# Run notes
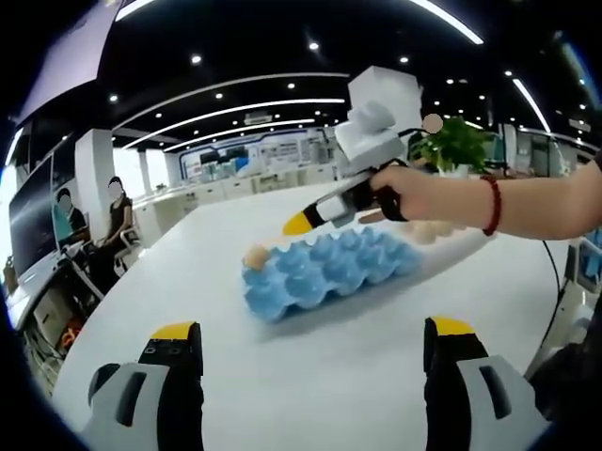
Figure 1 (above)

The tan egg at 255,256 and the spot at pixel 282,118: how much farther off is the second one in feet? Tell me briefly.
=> Around 16.9 feet deeper.
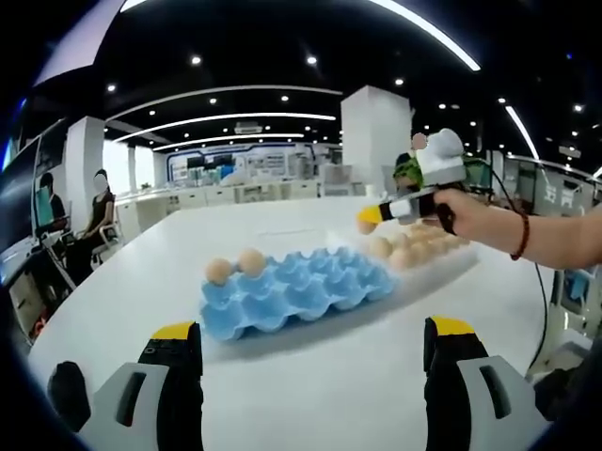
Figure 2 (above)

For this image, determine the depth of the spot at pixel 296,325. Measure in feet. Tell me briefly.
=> Close to 0.7 feet.
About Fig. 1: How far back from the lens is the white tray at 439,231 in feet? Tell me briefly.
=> 1.0 feet.
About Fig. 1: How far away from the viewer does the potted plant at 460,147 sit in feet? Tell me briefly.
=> Depth: 1.9 feet.
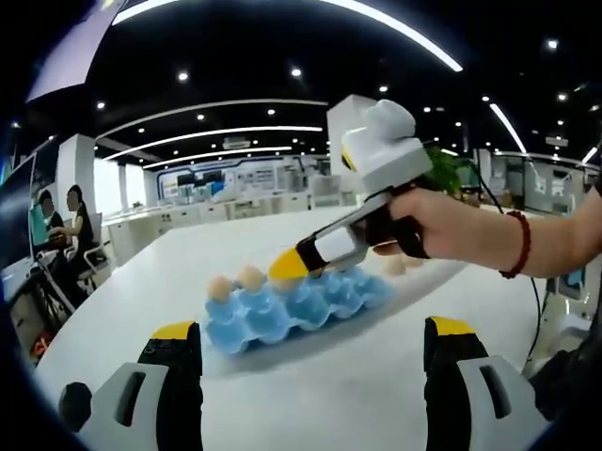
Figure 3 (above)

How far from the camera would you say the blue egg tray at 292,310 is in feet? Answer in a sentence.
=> It's 0.7 feet away.
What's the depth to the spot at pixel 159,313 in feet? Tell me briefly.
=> 0.8 feet or so.
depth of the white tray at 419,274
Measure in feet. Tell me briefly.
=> Roughly 1.1 feet.
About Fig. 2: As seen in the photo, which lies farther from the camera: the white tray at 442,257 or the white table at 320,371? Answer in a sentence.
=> I'd go with the white tray.
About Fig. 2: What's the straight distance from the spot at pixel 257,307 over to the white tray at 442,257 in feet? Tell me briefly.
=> Best guess: 1.0 feet.
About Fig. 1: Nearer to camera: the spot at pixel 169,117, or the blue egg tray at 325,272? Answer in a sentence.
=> The nearer one is the blue egg tray at 325,272.
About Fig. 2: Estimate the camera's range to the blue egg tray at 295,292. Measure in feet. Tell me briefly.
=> Maybe 0.7 feet.
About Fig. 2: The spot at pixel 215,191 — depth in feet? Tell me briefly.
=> Looks like 8.2 feet.
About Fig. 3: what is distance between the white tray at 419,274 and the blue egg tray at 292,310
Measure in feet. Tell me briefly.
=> Straight line: 0.8 feet.
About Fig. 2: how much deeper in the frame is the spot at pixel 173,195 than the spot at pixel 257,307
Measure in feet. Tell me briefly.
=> Something like 8.8 feet.
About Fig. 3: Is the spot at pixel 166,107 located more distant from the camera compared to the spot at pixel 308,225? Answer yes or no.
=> Yes
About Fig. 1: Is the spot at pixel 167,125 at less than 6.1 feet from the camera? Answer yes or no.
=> No
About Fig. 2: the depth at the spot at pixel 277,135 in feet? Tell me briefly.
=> 19.3 feet from the camera.
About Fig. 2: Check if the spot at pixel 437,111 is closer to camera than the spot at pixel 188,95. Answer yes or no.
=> No
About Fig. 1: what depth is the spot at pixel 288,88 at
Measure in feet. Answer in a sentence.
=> The depth is 13.3 feet.
